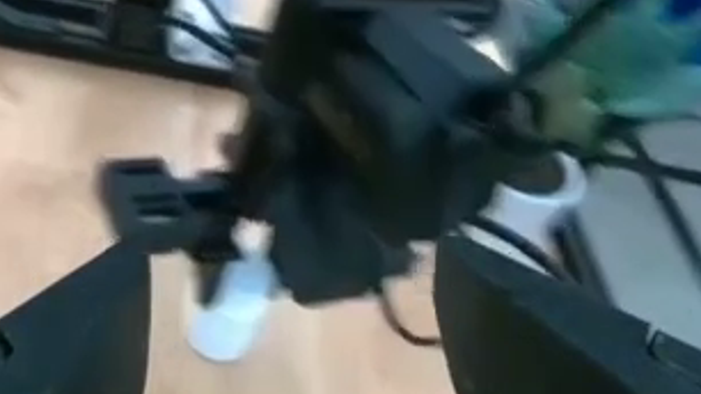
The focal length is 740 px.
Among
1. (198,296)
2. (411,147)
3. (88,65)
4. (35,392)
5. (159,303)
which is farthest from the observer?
(88,65)

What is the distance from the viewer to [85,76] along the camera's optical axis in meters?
0.590

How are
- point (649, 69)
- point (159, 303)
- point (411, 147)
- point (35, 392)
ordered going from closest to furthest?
point (35, 392)
point (411, 147)
point (159, 303)
point (649, 69)

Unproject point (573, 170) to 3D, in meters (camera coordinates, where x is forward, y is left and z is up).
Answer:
(0.586, -0.161, 0.021)

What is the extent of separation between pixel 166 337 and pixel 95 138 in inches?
7.11

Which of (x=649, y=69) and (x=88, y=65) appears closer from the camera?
(x=649, y=69)

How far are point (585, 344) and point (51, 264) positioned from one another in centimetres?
44.3

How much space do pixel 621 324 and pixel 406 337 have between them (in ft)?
1.467

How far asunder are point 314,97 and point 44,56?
0.391 meters

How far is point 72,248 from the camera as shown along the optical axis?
0.475 meters

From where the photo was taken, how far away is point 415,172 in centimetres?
25.7

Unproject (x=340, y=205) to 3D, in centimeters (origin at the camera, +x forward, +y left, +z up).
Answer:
(31.6, 0.6, -0.3)

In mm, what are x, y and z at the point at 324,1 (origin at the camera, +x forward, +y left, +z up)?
(266, 10, 71)

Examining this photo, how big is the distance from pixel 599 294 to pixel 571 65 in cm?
18.8

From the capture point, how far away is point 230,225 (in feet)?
1.179

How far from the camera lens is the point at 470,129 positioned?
0.252 meters

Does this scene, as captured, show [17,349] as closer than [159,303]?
Yes

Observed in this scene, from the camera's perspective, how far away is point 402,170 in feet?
0.842

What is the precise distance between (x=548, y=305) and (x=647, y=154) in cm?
245.9

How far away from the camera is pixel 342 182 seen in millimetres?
312

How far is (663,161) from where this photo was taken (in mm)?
2389

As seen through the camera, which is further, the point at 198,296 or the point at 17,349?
the point at 198,296

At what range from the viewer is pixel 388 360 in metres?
0.506
